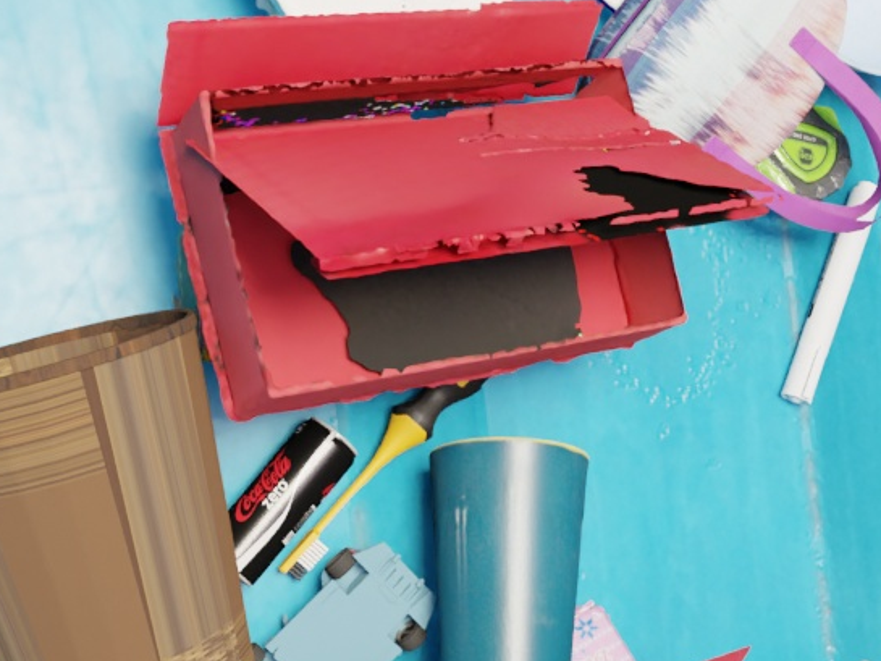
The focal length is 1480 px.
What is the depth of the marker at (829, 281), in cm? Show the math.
Edges: (870, 182), (794, 405)
Physical span parallel to the image plane ≈ 13.1 cm
Span in pixels = √((870 - 794)² + (405 - 182)²) = 236 px
Depth = focal length · physical span / span in pixels = 1480 · 13.1 / 236 = 82.2 cm
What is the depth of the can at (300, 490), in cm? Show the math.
Edges: (345, 437), (238, 568)
Physical span parallel to the image plane ≈ 8.0 cm
Span in pixels = √((345 - 238)² + (568 - 437)²) = 169 px
Depth = focal length · physical span / span in pixels = 1480 · 8.0 / 169 = 70.1 cm
